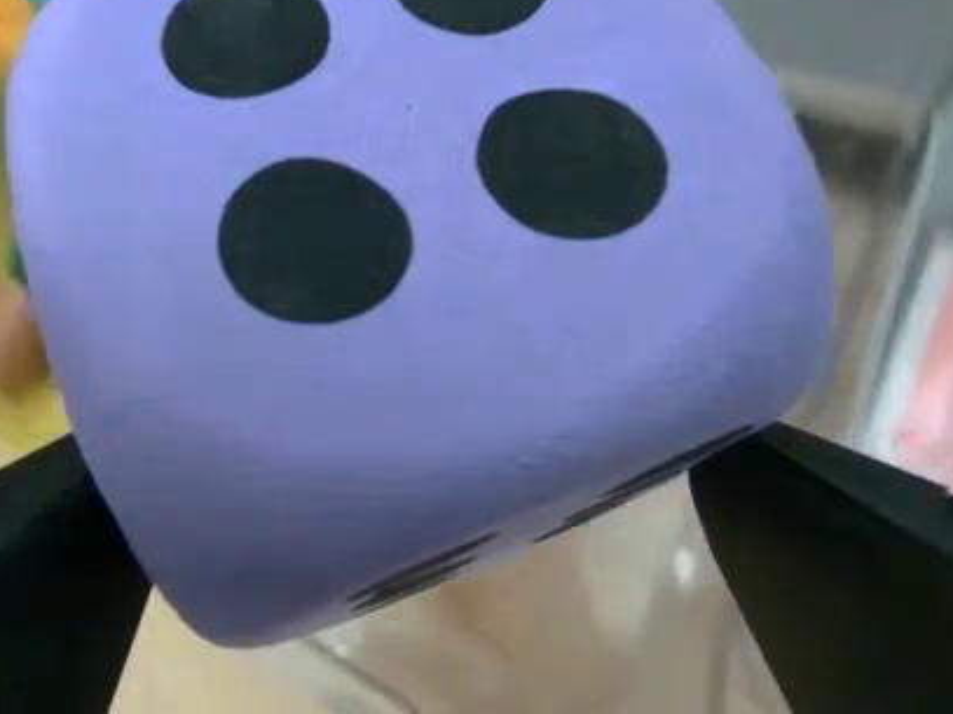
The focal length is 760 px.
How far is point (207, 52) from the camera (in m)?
0.075
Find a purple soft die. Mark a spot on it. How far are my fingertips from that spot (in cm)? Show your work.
Where the fingertips would meet: at (440, 424), depth ≈ 10.9 cm
Purple soft die: at (424, 237), depth ≈ 6.8 cm
Forward = object depth − fingertip depth = 6.8 − 10.9 = -4.1 cm
Right of the fingertips ≈ -0.5 cm
Down from the fingertips ≈ -2.4 cm
Total distance = √(forward² + right² + down²) = √((-4.1)² + (-0.5)² + (-2.4)²) = 4.8 cm
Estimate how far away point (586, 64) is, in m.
0.075
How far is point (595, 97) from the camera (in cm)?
7.3
